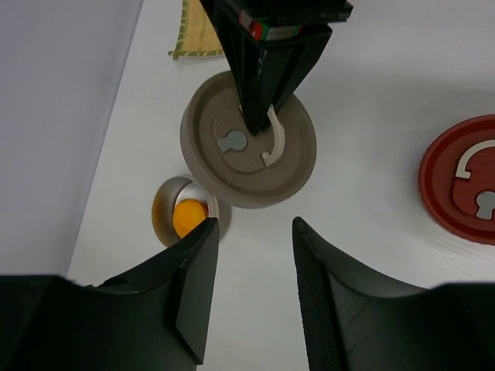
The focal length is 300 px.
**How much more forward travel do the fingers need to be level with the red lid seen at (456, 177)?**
4.0 inches

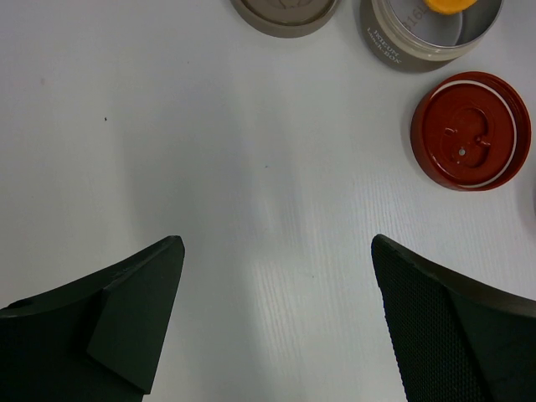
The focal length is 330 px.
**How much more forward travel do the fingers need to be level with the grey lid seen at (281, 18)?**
9.7 inches

